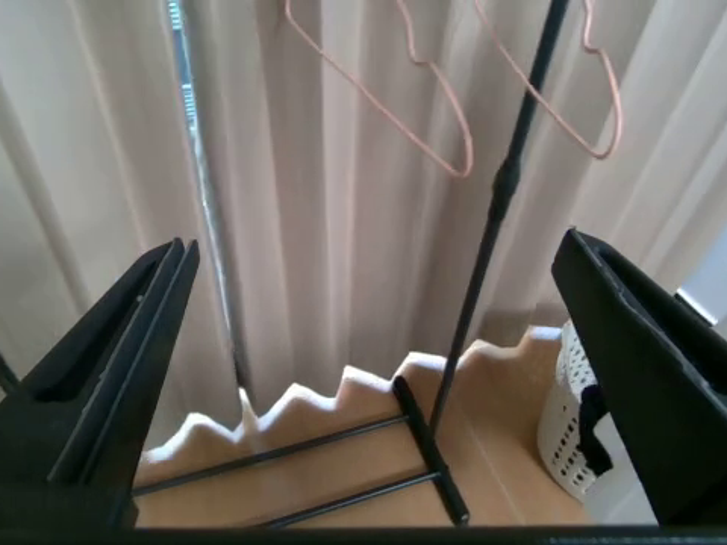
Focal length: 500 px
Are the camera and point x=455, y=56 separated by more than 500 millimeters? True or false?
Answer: true
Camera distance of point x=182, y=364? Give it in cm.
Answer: 109.7 centimeters, roughly.
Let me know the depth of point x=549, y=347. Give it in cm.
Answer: Around 156.1 centimeters.
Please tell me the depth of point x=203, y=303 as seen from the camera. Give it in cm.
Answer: The depth is 93.7 centimeters.
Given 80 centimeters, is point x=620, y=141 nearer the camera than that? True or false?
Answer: false
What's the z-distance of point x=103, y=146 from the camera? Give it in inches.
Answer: Maybe 28.0 inches.
